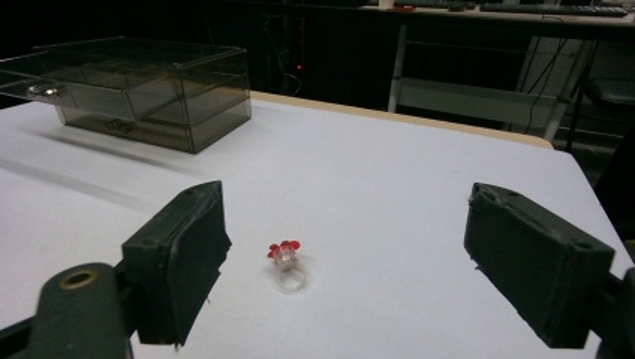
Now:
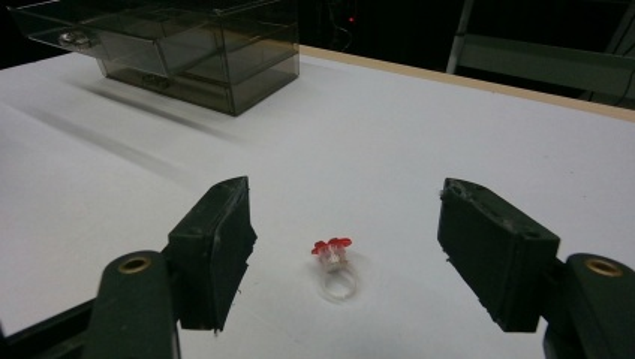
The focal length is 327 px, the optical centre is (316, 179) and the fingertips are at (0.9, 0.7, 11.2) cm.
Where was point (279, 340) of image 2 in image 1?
[243, 325]
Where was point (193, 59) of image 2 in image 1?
[157, 105]
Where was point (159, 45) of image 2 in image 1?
[127, 94]
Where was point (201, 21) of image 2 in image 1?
[162, 73]
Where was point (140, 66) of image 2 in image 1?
[108, 112]
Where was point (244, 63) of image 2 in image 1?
[201, 108]
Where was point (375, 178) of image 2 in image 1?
[320, 197]
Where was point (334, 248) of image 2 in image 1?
[286, 250]
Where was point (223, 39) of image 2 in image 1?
[183, 88]
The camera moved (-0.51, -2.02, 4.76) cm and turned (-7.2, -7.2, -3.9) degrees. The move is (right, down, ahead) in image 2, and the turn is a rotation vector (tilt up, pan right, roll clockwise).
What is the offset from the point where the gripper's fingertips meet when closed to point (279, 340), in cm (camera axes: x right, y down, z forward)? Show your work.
Match in image 1: (243, 325)
Lens distortion: small
Corrected for the turn = (243, 325) rotated by (7.2, 7.2, 3.9) degrees = (280, 272)
Disparity in y = 272 − 340 = -68 px
Pixels from centre = 272 − 179 = 93 px
Depth = (focal length × move down − pixels from centre × move ahead) / disparity = (327 × (-2.02) − 93 × 4.76) / (-68) = (-660.54 − 442.68) / (-68) = -1103.22 / (-68) = 16.2 cm
Right of the camera = (x − centre x) × depth / focal length = (279 − 316) × 16.2 / 327 = -1.8 cm
Down from the camera = (y − centre y) × depth / focal length = (340 − 179) × 16.2 / 327 = 8.0 cm
From the fingertips = (right, down, depth) − fingertips = (-1.8, 8.0, 16.2) − (0.9, 0.7, 11.2) = (-2.7, 7.3, 5.0) cm
Would the fingertips close on that exact spot? no
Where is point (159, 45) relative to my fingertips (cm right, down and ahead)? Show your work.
Match in image 1: (127, 94)
Lens distortion: small
Corrected for the turn = (127, 94) rotated by (7.2, 7.2, 3.9) degrees = (179, 44)
Disparity in x = 179 − 159 = 20 px
Pixels from centre = 179 − 316 = -137 px
Depth = (focal length × move right − pixels from centre × move ahead) / disparity = (327 × (-0.51) − (-137) × 4.76) / 20 = (-166.77 − (-652.12)) / 20 = 485.35 / 20 = 24.3 cm
Right of the camera ≈ -11.8 cm
Down from the camera ≈ -10.0 cm
From the fingertips = (right, down, depth) − fingertips = (-11.8, -10.0, 24.3) − (0.9, 0.7, 11.2) = (-12.7, -10.7, 13.1) cm
Would the fingertips close on that exact spot? no
